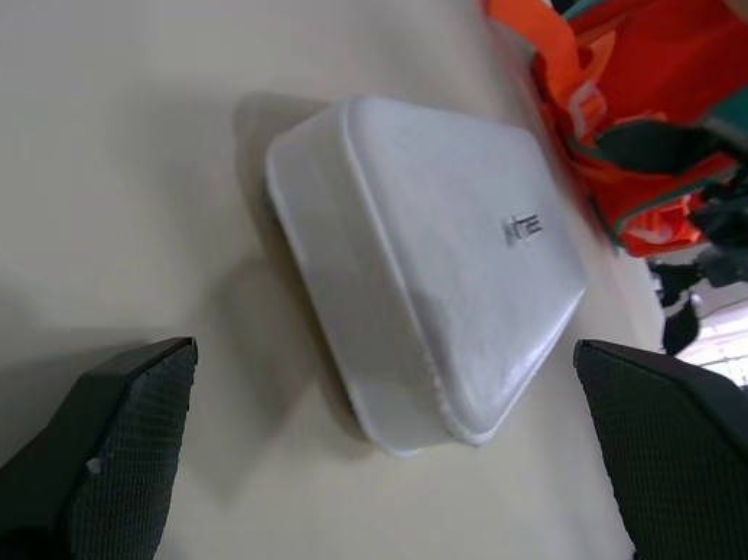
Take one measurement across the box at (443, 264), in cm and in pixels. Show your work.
True size ≈ 7.5 cm
Edges: (377, 97), (504, 417)
Size in pixels = √((504 − 377)² + (417 − 97)²) = 344 px
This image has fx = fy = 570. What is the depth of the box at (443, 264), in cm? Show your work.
Depth = focal length × true size ÷ size in pixels = 570 × 7.5 ÷ 344 = 12.4 cm
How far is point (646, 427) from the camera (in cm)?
7.9
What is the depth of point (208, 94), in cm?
12.6
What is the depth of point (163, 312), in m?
0.103
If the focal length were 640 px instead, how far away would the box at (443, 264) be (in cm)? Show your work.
Depth = focal length × true size ÷ size in pixels = 640 × 7.5 ÷ 344 = 14.0 cm
